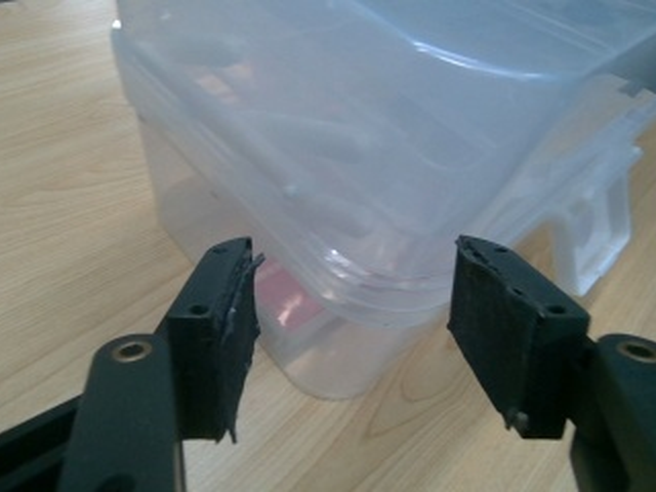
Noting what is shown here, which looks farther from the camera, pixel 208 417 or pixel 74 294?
pixel 74 294

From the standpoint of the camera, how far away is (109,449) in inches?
2.00

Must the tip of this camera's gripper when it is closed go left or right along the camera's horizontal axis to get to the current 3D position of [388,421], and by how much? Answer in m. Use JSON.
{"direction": "right", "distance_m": 0.024}

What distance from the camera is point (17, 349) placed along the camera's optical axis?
20.7 cm

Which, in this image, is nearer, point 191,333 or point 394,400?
point 191,333

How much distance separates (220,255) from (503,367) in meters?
0.059

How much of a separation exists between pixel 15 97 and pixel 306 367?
289mm

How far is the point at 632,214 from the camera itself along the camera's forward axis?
0.363 m

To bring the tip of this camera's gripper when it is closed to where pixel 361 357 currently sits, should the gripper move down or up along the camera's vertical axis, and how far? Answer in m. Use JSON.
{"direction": "down", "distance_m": 0.044}

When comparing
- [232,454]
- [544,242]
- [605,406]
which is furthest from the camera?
[544,242]

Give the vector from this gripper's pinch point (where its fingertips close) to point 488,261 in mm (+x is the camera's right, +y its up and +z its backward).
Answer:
(27, 3, 24)

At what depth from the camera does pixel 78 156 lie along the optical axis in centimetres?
28.6

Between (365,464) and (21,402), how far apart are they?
0.521 feet

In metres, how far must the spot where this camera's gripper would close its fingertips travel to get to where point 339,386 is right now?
0.115

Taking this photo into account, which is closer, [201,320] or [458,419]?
[201,320]

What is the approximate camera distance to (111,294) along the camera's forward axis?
235mm

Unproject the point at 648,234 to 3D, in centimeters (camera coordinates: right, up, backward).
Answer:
(24.6, 0.9, -35.1)

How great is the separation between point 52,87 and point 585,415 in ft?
1.248

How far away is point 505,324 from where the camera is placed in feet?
0.264

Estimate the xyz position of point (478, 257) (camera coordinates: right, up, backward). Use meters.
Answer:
(0.031, -0.002, -0.092)

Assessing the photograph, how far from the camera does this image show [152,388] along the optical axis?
0.198 ft

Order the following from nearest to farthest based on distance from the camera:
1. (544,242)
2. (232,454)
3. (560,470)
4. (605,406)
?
(605,406) → (232,454) → (560,470) → (544,242)

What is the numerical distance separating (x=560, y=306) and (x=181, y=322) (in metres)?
0.062

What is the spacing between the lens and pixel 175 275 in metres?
0.251

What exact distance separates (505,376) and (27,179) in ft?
0.969

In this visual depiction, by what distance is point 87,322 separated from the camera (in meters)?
0.223

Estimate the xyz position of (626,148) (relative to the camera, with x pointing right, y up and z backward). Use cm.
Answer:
(14.6, 4.8, -22.4)
